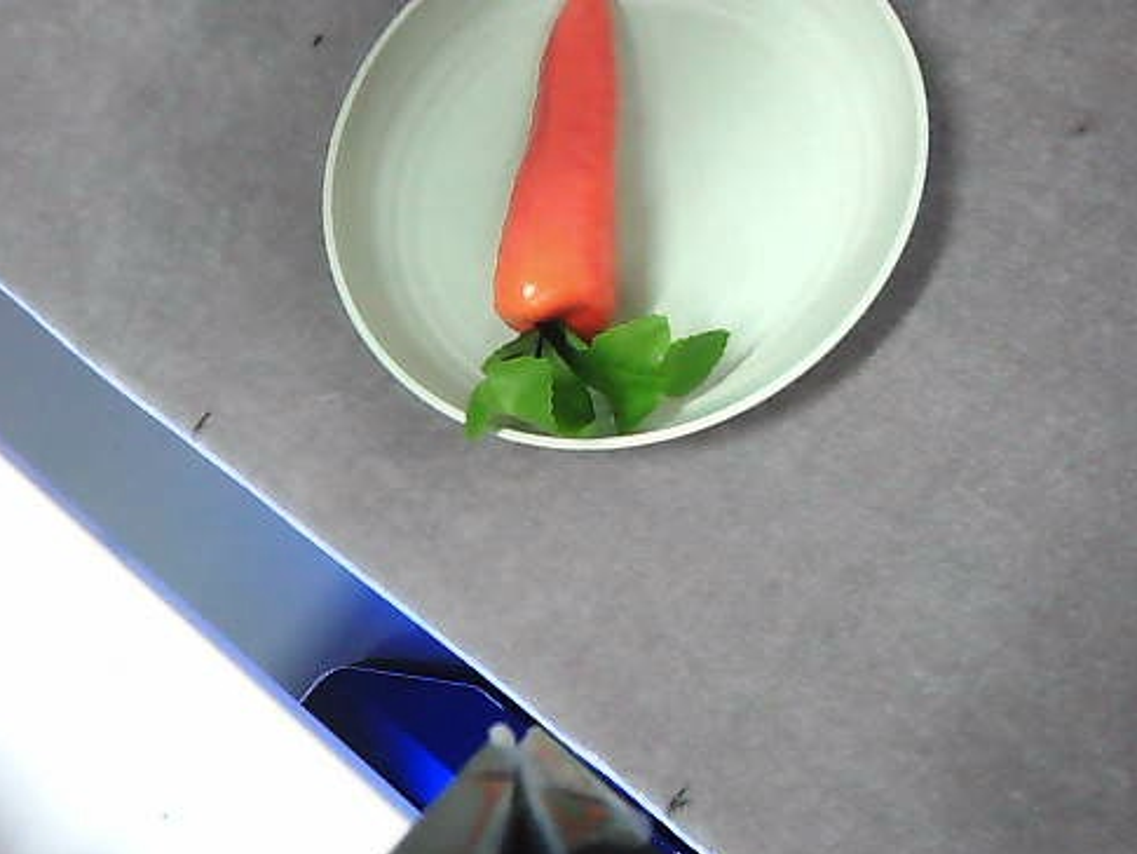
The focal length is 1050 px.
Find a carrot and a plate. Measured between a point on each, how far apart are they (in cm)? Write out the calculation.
Carrot: pixel (556, 259), depth ≈ 33.1 cm
Plate: pixel (774, 116), depth ≈ 36.4 cm
Offset in the image plane ≈ 9.5 cm
Depth offset = 36.4 - 33.1 = 3.3 cm
Distance = √(offset in the image plane² + depth offset²) = √(9.5² + 3.3²) = 10.1 cm
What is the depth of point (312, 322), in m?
0.392
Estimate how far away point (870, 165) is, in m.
0.343
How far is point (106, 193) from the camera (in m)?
0.425
